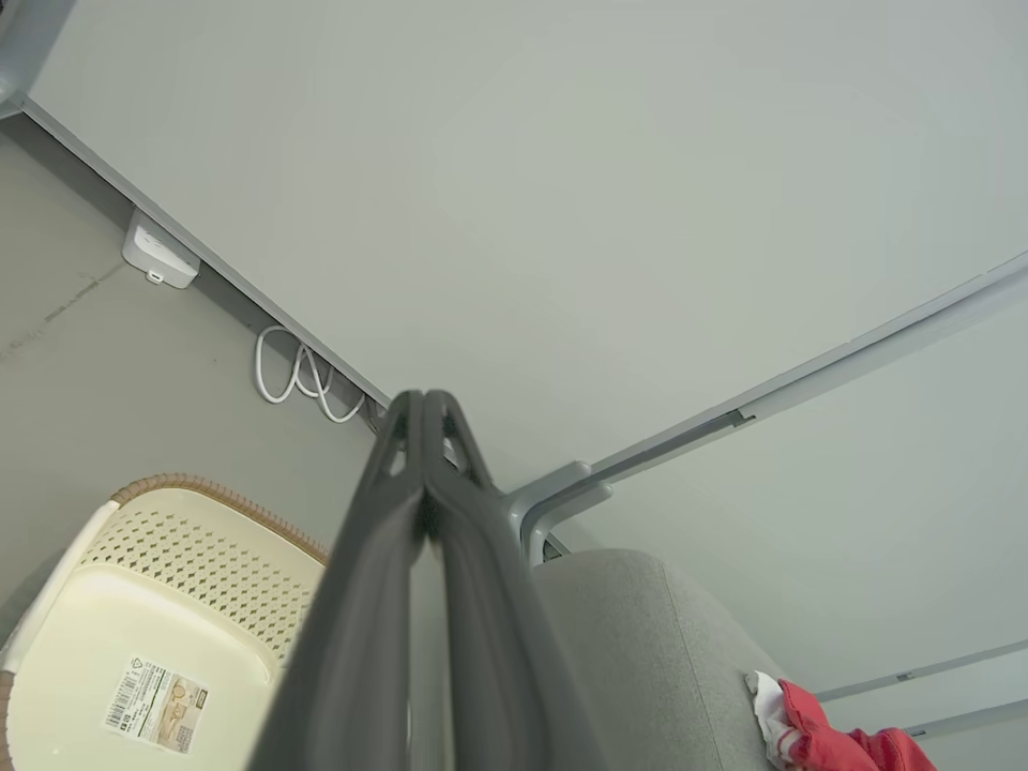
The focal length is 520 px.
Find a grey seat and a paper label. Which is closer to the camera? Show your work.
Grey seat: at (660, 651), depth ≈ 55.3 cm
Paper label: at (161, 699), depth ≈ 44.4 cm
Compare the depths: 44.4 < 55.3
Closer to the camera: paper label
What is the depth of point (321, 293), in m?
0.73
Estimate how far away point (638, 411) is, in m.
0.83
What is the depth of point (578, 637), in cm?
60.9
